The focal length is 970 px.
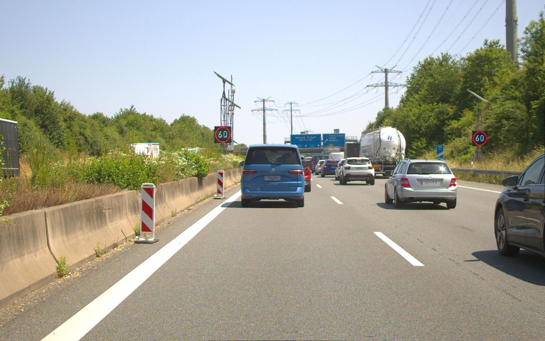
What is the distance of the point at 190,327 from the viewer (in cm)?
861

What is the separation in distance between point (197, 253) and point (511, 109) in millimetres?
65559

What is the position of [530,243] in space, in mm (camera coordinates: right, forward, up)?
(3575, 13355, -1048)

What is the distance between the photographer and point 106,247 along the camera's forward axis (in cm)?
1424

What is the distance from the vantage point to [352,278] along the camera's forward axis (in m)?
12.2

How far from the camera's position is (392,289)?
1109 centimetres

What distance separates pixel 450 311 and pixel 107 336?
340cm

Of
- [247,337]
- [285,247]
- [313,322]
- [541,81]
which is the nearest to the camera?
[247,337]

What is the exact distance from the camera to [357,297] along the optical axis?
408 inches

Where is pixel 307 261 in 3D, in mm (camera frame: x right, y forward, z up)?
(529, 14104, -1351)

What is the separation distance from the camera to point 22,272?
10.3m

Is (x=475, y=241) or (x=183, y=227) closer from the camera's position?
(x=475, y=241)

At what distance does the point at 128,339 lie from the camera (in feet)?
26.5

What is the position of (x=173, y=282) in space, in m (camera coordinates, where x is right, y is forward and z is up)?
(-1.16, 11.53, -1.36)

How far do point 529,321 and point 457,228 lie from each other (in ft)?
37.5

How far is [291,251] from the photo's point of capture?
1560cm

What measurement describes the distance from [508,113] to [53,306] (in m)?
71.0

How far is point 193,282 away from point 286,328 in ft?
10.4

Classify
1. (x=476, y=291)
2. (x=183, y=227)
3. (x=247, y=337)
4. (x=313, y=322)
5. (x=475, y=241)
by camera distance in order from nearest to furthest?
(x=247, y=337)
(x=313, y=322)
(x=476, y=291)
(x=475, y=241)
(x=183, y=227)

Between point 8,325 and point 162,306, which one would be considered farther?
point 162,306

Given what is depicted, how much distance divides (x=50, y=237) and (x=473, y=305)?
514cm

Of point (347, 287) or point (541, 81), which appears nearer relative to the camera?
point (347, 287)

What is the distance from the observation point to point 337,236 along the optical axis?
18.3 m
